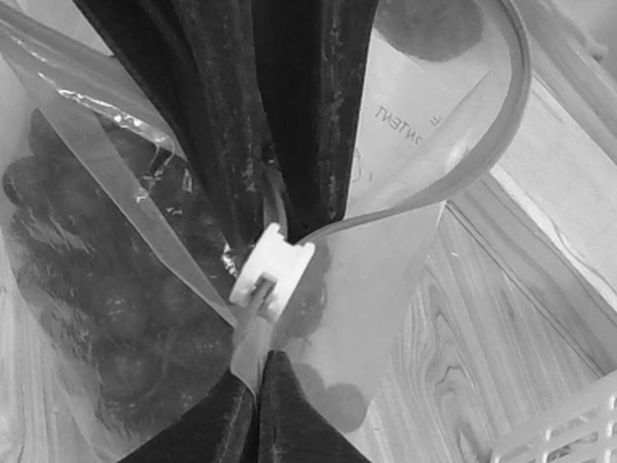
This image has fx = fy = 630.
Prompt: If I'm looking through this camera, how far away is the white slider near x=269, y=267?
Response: About 0.120 m.

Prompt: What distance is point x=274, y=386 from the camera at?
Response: Roughly 0.114 m.

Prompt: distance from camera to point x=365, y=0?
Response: Roughly 0.106 m from the viewpoint.

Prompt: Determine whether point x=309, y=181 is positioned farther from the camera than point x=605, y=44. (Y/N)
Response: N.

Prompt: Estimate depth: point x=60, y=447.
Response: 0.303 m, roughly.

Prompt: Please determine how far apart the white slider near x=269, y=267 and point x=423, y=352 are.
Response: My estimate is 0.327 m.

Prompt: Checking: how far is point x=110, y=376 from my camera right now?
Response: Roughly 0.188 m.

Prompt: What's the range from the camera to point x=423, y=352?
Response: Maybe 0.426 m.

